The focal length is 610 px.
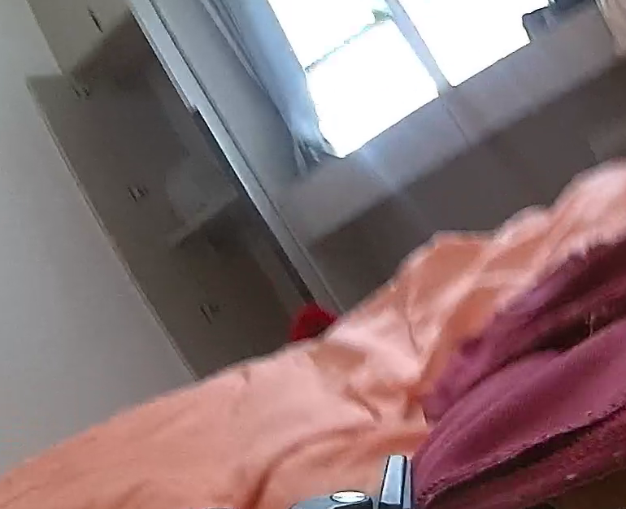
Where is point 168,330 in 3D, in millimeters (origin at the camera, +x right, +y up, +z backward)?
(-517, -258, -2111)

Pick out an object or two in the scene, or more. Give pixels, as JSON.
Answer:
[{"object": "orange bed cover", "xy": [221, 424]}]

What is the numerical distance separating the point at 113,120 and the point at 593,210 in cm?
216.7

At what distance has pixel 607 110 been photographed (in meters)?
2.077

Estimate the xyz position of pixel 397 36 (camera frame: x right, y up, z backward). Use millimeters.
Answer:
(331, 940, -2484)

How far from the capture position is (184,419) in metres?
0.832

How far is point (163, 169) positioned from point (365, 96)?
91.1cm

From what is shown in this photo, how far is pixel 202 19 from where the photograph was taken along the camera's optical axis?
93.29 inches

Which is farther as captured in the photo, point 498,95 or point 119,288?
point 119,288

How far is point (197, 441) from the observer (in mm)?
711

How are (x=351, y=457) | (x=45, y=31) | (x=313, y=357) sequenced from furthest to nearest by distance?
(x=45, y=31), (x=313, y=357), (x=351, y=457)

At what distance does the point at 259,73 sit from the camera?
2423 millimetres

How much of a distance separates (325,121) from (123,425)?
199.4 centimetres

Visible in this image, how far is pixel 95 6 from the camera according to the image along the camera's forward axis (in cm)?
221.3

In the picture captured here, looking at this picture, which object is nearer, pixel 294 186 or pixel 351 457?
pixel 351 457

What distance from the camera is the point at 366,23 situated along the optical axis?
250.3 cm

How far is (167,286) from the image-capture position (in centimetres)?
222.5

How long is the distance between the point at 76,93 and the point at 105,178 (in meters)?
0.416
